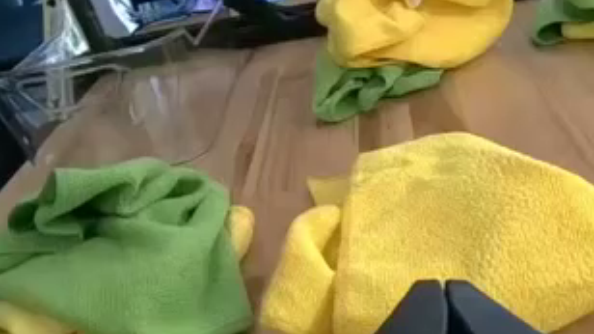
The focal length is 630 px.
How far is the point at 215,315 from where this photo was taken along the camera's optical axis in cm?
33.8

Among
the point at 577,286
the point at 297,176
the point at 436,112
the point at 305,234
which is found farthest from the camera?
the point at 436,112

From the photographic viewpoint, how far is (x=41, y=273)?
1.193ft

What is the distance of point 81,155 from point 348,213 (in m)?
0.351

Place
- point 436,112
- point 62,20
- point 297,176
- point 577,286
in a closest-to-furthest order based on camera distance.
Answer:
1. point 577,286
2. point 297,176
3. point 436,112
4. point 62,20

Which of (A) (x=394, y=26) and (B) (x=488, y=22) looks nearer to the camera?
(A) (x=394, y=26)

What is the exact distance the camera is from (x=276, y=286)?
0.994 ft

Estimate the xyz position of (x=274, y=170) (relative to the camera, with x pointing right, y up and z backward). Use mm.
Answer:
(-15, -4, -499)

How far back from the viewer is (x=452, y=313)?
8.7 centimetres

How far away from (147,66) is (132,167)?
0.990ft

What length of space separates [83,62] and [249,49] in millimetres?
181

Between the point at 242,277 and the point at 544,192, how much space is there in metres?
0.194

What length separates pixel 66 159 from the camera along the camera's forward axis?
23.97 inches

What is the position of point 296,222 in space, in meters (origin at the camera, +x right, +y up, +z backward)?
(0.001, -0.029, -0.327)

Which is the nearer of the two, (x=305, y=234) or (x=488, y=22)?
(x=305, y=234)

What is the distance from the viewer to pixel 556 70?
53.3 cm

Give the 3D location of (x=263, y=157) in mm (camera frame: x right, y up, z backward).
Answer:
(-25, 7, -523)

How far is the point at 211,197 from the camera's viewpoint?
1.364 ft

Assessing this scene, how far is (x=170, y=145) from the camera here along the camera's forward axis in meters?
0.582

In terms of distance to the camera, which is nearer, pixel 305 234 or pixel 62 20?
pixel 305 234

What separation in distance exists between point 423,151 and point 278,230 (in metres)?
0.119

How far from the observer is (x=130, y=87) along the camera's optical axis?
658 mm

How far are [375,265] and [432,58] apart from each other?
12.46 inches
